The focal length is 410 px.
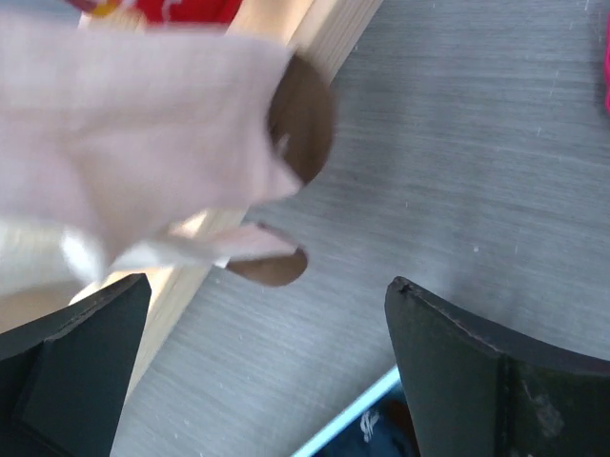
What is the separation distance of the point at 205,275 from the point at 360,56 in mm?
225

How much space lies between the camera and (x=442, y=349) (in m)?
0.103

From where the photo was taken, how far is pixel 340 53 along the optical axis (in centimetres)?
30.4

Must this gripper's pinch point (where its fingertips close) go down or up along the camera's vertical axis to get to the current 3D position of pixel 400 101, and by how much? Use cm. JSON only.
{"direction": "up", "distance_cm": 10.9}

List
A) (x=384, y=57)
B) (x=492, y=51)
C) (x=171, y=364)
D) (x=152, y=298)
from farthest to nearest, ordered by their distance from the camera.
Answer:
(x=171, y=364)
(x=152, y=298)
(x=384, y=57)
(x=492, y=51)

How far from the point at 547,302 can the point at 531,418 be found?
0.721 ft

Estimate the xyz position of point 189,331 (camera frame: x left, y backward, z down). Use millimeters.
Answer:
(112, -387, 99)

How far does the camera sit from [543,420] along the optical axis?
0.066 meters

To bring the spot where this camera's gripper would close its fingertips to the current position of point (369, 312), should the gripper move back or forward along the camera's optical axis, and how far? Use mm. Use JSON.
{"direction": "forward", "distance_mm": 160}

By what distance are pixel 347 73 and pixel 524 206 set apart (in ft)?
0.500

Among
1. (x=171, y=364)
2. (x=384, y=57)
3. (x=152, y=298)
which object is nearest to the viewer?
(x=384, y=57)

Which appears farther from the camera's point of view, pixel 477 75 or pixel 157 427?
pixel 157 427

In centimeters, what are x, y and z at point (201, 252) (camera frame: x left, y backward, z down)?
(4.6, -18.0, 1.1)

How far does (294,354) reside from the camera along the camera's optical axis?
1.106 ft

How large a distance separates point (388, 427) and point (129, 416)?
31.0cm

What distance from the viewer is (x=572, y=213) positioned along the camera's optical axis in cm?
25.3

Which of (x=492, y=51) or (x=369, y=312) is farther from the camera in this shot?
(x=369, y=312)

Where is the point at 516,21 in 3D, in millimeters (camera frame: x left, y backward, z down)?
(-129, -263, -127)

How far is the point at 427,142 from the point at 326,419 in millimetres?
223

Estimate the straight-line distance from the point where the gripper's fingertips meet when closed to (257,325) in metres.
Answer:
0.215

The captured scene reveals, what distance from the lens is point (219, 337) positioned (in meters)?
0.371

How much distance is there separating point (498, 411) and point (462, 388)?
0.014 metres

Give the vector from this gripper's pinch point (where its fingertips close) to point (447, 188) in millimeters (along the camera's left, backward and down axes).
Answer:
(-110, -135, -46)

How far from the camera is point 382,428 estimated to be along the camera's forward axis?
0.842 feet

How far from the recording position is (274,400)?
0.347m

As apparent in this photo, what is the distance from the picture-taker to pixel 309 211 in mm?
328

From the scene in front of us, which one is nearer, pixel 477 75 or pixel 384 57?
pixel 477 75
